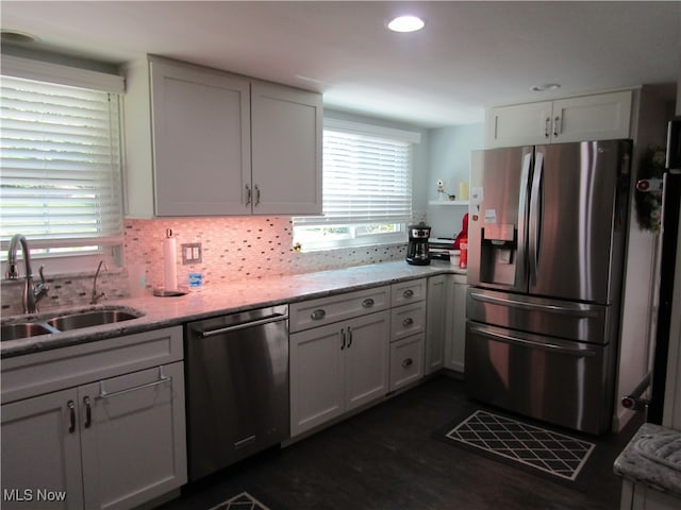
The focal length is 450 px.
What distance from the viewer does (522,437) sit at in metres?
2.87

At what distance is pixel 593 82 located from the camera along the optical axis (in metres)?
2.69

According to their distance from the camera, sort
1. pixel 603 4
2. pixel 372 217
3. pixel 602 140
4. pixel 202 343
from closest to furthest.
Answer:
pixel 603 4
pixel 202 343
pixel 602 140
pixel 372 217

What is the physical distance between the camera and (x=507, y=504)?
2.22m

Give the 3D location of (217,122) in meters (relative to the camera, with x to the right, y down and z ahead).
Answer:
(-0.69, -0.74, 2.54)

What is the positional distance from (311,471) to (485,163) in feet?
7.50

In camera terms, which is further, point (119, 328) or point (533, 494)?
point (533, 494)

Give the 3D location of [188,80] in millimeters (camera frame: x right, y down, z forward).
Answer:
(-802, -925, 2400)

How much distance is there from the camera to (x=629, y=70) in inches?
96.7

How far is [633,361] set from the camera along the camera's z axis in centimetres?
314

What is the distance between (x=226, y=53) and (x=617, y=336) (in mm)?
2847

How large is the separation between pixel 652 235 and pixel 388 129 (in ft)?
7.16

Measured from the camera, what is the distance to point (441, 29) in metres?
1.91

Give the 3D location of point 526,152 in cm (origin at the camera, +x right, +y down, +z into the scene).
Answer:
(122, -68, 299)

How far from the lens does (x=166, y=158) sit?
2352 millimetres

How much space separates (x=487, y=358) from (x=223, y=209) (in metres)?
2.11

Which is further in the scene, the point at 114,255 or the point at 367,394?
the point at 367,394

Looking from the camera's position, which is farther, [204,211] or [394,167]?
[394,167]

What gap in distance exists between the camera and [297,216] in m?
3.06

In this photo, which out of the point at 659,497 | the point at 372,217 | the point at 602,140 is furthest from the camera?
the point at 372,217

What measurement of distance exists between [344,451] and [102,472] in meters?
1.30

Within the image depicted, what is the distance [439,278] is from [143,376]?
2405 millimetres

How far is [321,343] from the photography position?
2791 millimetres
